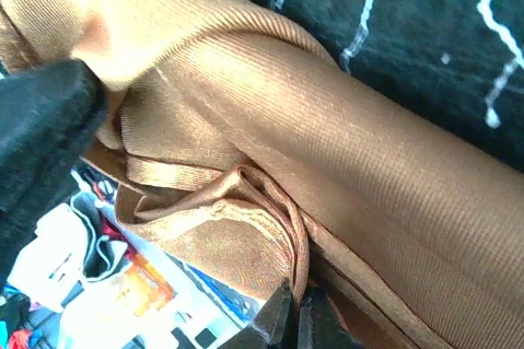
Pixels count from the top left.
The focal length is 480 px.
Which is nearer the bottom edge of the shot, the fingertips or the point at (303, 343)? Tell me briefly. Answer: The point at (303, 343) is nearer the bottom of the shot than the fingertips.
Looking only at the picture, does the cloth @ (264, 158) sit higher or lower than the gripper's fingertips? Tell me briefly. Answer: In the picture, the cloth @ (264, 158) appears higher than the gripper's fingertips.
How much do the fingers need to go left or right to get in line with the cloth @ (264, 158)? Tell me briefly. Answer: Something like 0.5 centimeters to the left.
